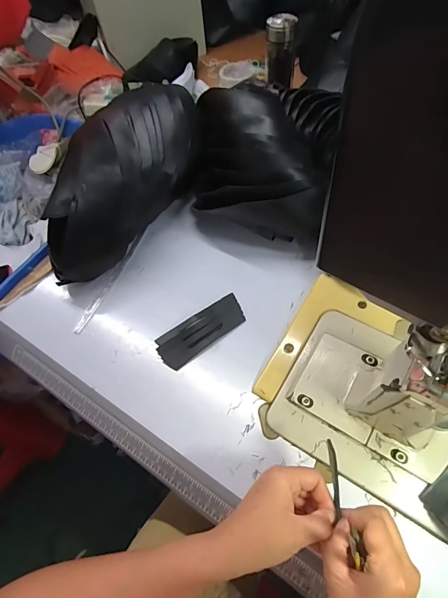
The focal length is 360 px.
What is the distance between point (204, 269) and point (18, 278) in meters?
0.30

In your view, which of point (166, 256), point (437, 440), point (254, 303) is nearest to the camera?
point (437, 440)

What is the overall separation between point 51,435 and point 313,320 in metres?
1.01

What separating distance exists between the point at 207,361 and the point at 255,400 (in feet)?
0.27

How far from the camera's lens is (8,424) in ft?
3.21

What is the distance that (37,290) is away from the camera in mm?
570

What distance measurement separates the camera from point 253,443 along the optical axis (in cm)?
42.0

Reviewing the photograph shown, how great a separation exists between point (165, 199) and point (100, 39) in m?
0.79

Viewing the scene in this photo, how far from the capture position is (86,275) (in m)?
0.55

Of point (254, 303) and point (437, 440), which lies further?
point (254, 303)

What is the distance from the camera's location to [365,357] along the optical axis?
436 millimetres

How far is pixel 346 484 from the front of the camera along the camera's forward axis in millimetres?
393

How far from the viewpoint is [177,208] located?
0.65 metres

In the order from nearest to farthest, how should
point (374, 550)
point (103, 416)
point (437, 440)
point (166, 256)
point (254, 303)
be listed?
point (374, 550)
point (437, 440)
point (103, 416)
point (254, 303)
point (166, 256)

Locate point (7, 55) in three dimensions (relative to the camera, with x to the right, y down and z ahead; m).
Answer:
(-0.627, -0.704, 1.027)

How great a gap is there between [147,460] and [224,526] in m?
0.16

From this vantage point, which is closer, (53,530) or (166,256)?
(166,256)

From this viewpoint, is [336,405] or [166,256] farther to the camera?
[166,256]

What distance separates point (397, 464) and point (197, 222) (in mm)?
463

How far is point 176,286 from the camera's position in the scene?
21.74 inches

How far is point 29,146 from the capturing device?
892mm

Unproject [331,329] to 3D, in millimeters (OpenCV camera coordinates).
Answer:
(141, 40, 465)

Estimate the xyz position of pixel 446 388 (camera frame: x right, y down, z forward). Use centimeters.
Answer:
(15.9, 6.4, 25.4)
